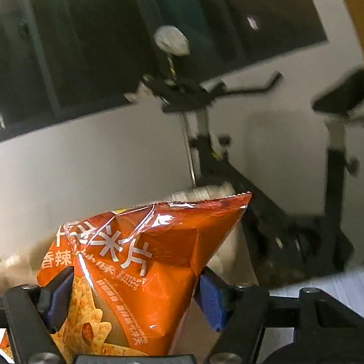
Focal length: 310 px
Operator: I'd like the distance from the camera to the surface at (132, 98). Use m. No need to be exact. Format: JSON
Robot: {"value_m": 1.6}
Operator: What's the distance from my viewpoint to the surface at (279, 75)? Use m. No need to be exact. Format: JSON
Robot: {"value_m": 1.1}
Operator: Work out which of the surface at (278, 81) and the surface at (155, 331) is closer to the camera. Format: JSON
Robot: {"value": "surface at (155, 331)"}
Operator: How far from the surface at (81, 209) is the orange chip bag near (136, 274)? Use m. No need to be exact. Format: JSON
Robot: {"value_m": 1.3}
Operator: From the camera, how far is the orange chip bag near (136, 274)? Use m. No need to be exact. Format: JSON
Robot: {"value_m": 0.1}
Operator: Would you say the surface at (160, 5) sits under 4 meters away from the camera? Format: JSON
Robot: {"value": true}
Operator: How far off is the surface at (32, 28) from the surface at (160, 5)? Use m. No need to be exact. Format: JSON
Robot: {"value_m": 0.8}
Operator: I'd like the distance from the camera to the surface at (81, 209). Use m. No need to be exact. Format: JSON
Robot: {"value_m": 1.3}
